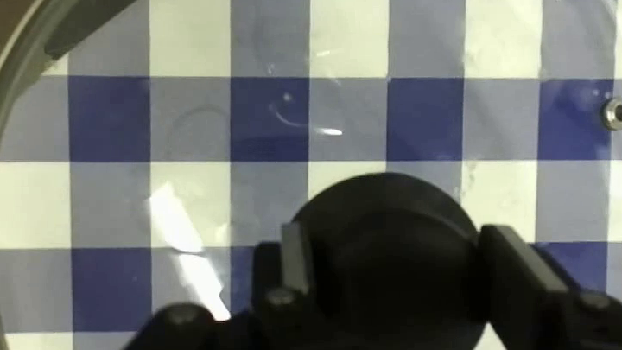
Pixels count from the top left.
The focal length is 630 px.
[request] Which is farther out, the dark knob @ [396, 349] or the point at [145, 35]? Reply in plain English.
[reply] The point at [145, 35] is the farther one.
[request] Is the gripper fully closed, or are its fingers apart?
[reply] Fingers apart
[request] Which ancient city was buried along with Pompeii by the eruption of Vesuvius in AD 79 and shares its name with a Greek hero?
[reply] Herculaneum
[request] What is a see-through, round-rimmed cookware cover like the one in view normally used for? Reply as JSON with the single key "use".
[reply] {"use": "covering a pot or pan while cooking"}
[request] camera to the point at [537, 200] distance pls
A rough figure will do. Reply in plain English.
[reply] Around 342 mm.
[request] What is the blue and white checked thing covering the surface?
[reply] A tablecloth
